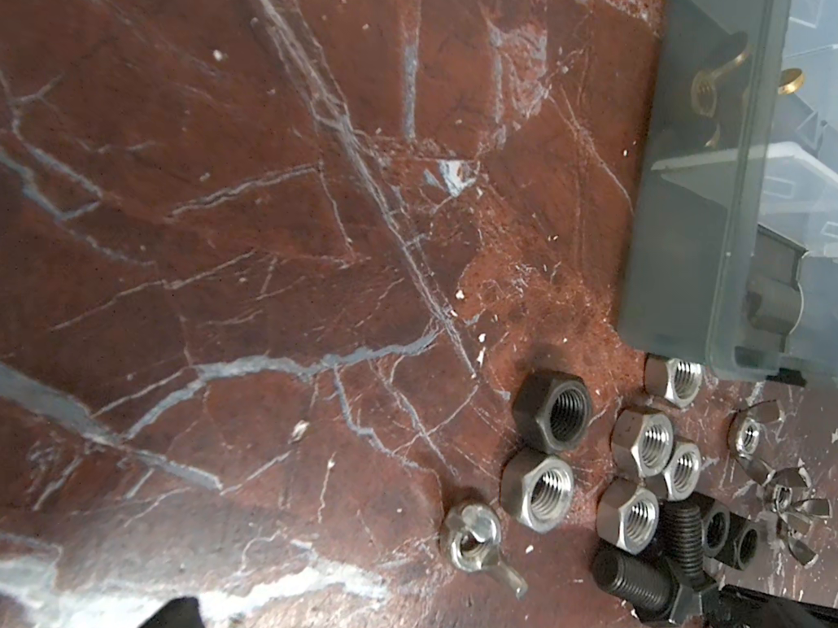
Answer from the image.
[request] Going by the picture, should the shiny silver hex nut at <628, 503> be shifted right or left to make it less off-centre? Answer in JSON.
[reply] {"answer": "left"}
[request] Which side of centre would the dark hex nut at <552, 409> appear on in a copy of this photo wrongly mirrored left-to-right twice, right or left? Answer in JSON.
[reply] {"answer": "right"}
